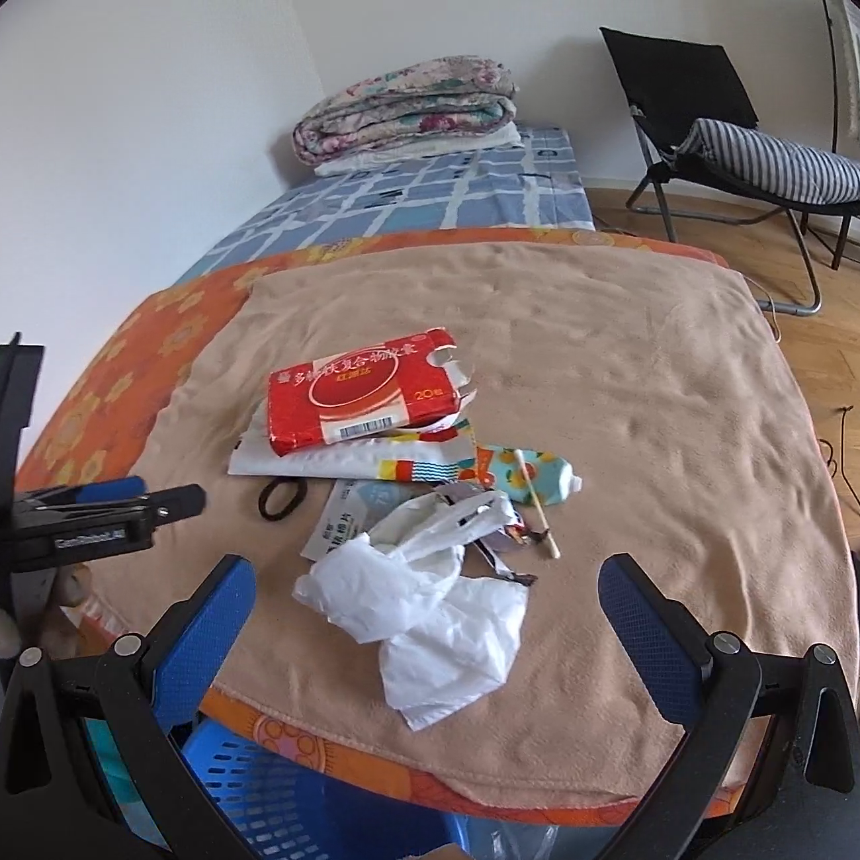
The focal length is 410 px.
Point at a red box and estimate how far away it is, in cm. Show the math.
Pixel: (364, 403)
Endpoints: (267, 421), (449, 372)
Apparent size = sqrt((449 - 267)**2 + (421 - 372)**2) = 188 px
Physical size ~ 13.7 cm
Depth = focal length * physical size / apparent size = 410 * 13.7 / 188 = 29.9 cm
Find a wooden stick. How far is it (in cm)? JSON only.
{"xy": [537, 505], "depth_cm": 24.5}
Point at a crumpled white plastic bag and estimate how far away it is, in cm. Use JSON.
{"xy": [436, 595], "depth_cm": 18.0}
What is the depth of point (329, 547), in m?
0.257
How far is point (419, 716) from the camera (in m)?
0.184
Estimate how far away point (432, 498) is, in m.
0.219
